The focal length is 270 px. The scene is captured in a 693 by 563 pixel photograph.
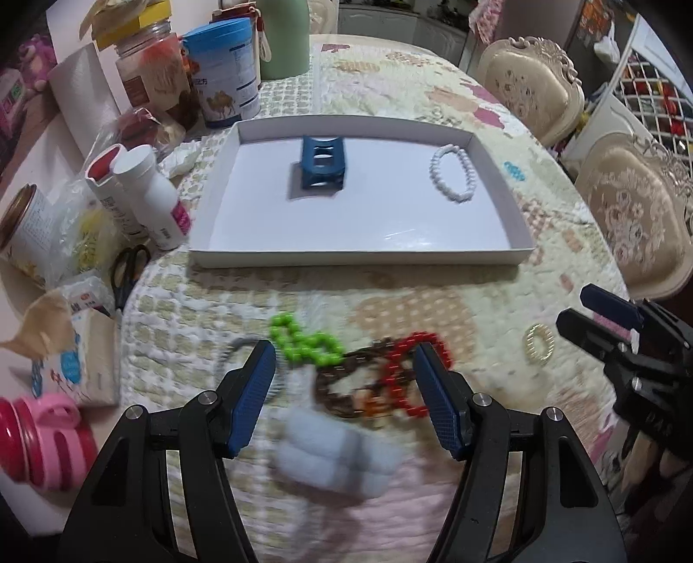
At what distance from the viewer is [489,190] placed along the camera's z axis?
296 mm

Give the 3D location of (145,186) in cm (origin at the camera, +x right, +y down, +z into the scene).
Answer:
(-16.9, -8.3, 17.2)

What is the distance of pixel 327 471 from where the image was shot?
0.451 ft

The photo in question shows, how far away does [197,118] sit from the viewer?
1.150 ft

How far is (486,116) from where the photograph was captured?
16.18 inches

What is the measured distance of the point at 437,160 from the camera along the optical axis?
307mm

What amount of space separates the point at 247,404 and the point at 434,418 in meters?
0.068

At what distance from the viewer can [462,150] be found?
0.321 m

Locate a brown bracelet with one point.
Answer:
(342,390)

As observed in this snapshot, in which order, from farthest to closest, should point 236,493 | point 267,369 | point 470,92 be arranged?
point 470,92 → point 236,493 → point 267,369

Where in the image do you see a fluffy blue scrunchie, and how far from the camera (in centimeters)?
(334, 455), 14.2 centimeters

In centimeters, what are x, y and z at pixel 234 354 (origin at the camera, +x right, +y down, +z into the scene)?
(-8.9, 5.8, 20.0)

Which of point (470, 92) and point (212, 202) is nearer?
point (212, 202)

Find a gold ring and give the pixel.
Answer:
(539, 342)

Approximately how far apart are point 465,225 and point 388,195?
0.301 feet

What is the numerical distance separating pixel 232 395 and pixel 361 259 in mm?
165

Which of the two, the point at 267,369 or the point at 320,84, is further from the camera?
the point at 320,84

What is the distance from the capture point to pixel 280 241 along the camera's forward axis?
0.246 metres

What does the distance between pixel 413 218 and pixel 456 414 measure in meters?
0.227

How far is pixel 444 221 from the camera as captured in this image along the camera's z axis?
0.268 meters
